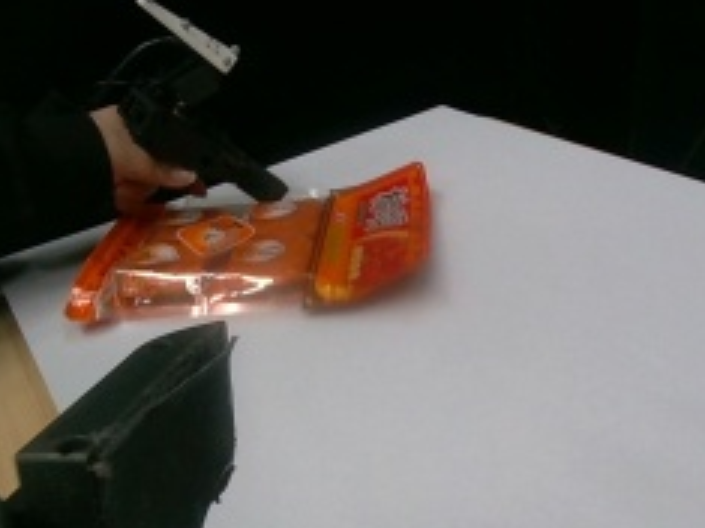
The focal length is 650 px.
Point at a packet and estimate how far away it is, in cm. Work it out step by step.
Pixel: (190, 259)
Opposite edges: (75, 282), (430, 225)
Apparent span = √((430 − 75)² + (282 − 225)²) = 360 px
True span ≈ 26.2 cm
Distance = focal length × true span ÷ apparent span = 650 × 26.2 ÷ 360 = 47.3 cm
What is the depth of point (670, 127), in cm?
153.1
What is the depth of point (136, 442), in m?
0.068
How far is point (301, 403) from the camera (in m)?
0.371
